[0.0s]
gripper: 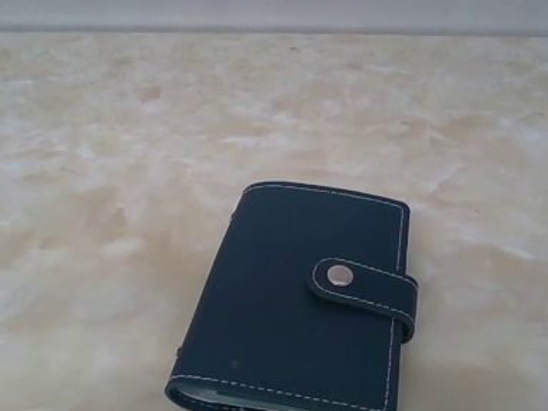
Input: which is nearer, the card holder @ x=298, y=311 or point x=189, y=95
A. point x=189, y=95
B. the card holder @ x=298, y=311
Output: B. the card holder @ x=298, y=311
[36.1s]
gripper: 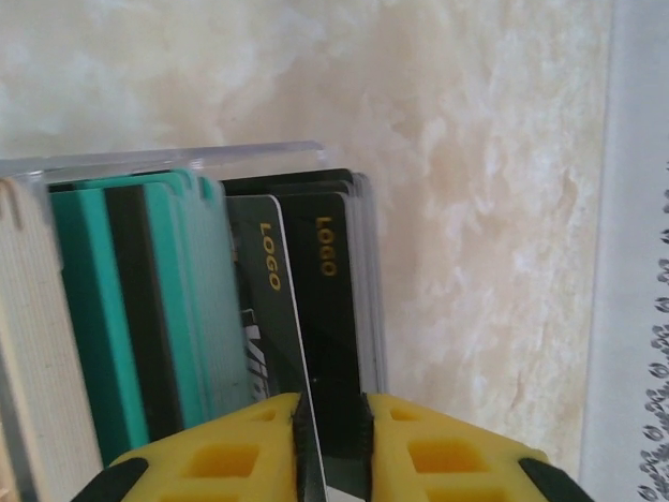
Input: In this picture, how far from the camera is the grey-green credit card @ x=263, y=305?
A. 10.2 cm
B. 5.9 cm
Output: A. 10.2 cm
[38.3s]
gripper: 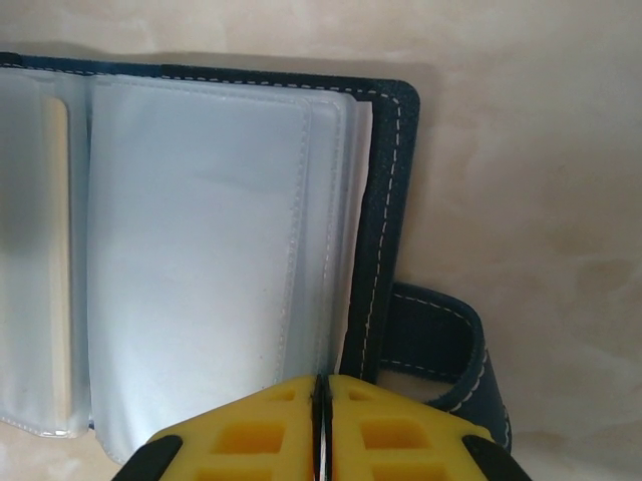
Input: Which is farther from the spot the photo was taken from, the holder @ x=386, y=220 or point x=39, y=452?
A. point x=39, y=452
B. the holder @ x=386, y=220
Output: A. point x=39, y=452
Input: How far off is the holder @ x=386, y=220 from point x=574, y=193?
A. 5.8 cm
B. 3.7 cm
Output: B. 3.7 cm
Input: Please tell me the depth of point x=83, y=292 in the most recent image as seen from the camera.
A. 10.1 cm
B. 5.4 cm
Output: A. 10.1 cm
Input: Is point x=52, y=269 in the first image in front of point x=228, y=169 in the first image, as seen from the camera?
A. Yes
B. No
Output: A. Yes
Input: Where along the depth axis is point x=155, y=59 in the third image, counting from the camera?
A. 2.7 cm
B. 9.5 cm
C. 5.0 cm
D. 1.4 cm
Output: B. 9.5 cm
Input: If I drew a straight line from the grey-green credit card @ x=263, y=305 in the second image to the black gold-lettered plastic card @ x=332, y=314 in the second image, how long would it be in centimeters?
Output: 1.8 cm.
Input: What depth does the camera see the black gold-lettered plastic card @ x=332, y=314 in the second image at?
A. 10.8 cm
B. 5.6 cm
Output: A. 10.8 cm
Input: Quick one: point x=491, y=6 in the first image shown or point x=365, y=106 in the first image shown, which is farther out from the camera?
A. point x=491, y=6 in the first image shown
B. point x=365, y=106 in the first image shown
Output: A. point x=491, y=6 in the first image shown
